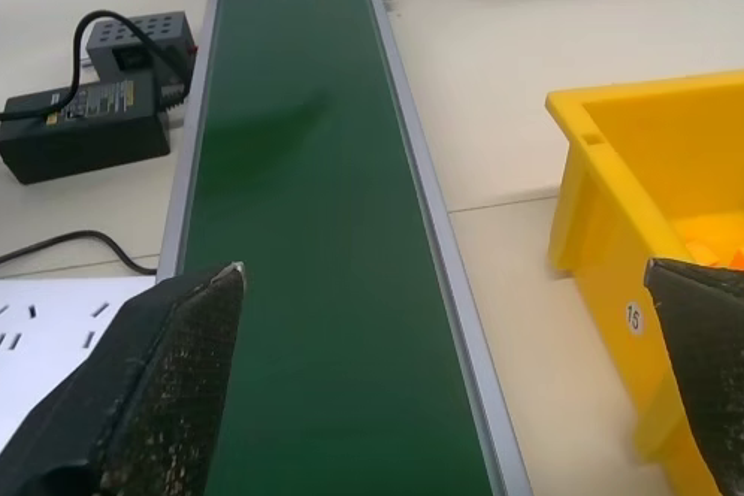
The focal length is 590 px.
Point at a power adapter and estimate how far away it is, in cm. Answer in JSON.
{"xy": [111, 126], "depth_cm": 33.4}
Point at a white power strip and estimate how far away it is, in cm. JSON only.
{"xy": [8, 339], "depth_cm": 22.8}
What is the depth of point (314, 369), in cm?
16.2
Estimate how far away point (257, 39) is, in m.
0.299
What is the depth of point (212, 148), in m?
0.236
